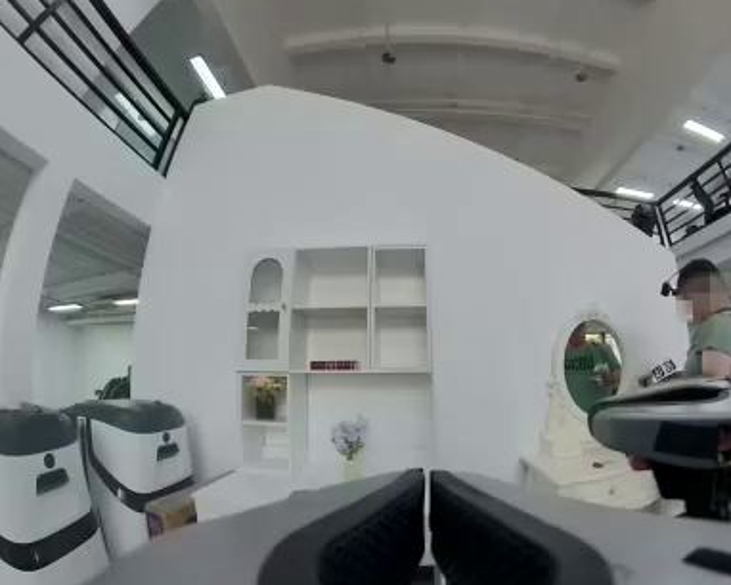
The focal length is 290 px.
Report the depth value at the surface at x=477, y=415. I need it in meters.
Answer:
about 1.40 m
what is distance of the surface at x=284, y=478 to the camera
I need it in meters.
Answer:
about 1.21 m
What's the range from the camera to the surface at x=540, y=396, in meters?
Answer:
about 1.38 m
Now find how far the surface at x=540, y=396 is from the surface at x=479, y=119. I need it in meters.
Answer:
about 4.01 m
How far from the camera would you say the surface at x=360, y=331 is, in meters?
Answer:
about 1.65 m
